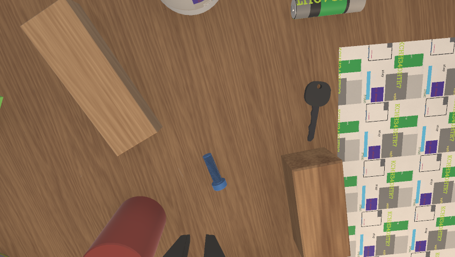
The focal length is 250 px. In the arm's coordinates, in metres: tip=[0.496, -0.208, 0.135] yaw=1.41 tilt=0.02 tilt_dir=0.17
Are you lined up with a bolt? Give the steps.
Bolt: at (214, 173)
Going straight down, the gripper lands at: (207, 165)
Offset right in the picture ≈ 0.007 m
Offset up in the picture ≈ -0.006 m
Picture right, in the arm's axes = (cos(yaw), sin(yaw)) = (cos(1.41), sin(1.41)) = (0.160, 0.987)
Picture up, in the arm's axes = (-sin(yaw), cos(yaw)) = (-0.987, 0.160)
Move = offset right × picture right + offset up × picture up = 0.007 × (0.160, 0.987) + (-0.006) × (-0.987, 0.160) = (0.007, 0.006) m
Target = tip + move = (0.496, -0.208) + (0.007, 0.006) = (0.503, -0.202) m
Length of the move = √(0.007² + 0.006²) = 0.009 m
Lined up (within 0.02 m)? 0.009 < 0.02, so yes
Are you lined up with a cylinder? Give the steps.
Cylinder: at (131, 230)
Going straight down, the gripper lands at: (207, 165)
Offset right in the picture ≈ -0.050 m
Offset up in the picture ≈ -0.032 m
Picture right, in the arm's axes = (cos(yaw), sin(yaw)) = (cos(1.41), sin(1.41)) = (0.160, 0.987)
Picture up, in the arm's axes = (-sin(yaw), cos(yaw)) = (-0.987, 0.160)
Move = offset right × picture right + offset up × picture up = -0.050 × (0.160, 0.987) + (-0.032) × (-0.987, 0.160) = (0.024, -0.054) m
Target = tip + move = (0.496, -0.208) + (0.024, -0.054) = (0.520, -0.262) m
Length of the move = √(0.024² + (-0.054)²) = 0.059 m
Lined up (within 0.02 m)? 0.059 ≥ 0.02, so no
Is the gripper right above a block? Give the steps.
Block: at (317, 203)
Going straight down, the gripper lands at: (207, 165)
Offset right in the picture ≈ 0.084 m
Offset up in the picture ≈ -0.020 m
Picture right, in the arm's axes = (cos(yaw), sin(yaw)) = (cos(1.41), sin(1.41)) = (0.160, 0.987)
Picture up, in the arm's axes = (-sin(yaw), cos(yaw)) = (-0.987, 0.160)
Move = offset right × picture right + offset up × picture up = 0.084 × (0.160, 0.987) + (-0.020) × (-0.987, 0.160) = (0.033, 0.080) m
Target = tip + move = (0.496, -0.208) + (0.033, 0.080) = (0.529, -0.128) m
Length of the move = √(0.033² + 0.080²) = 0.087 m
Lined up (within 0.02 m)? 0.087 ≥ 0.02, so no
